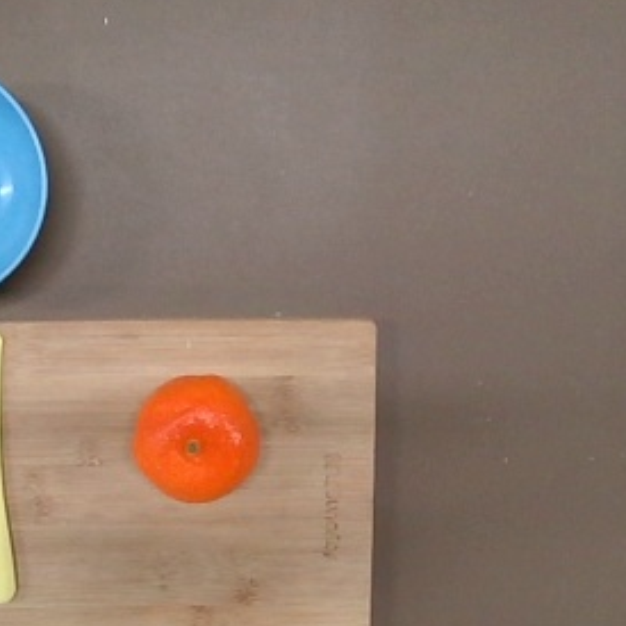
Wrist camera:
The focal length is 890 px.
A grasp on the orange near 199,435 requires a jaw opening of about 70 mm.
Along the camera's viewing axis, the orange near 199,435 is 489 mm out.
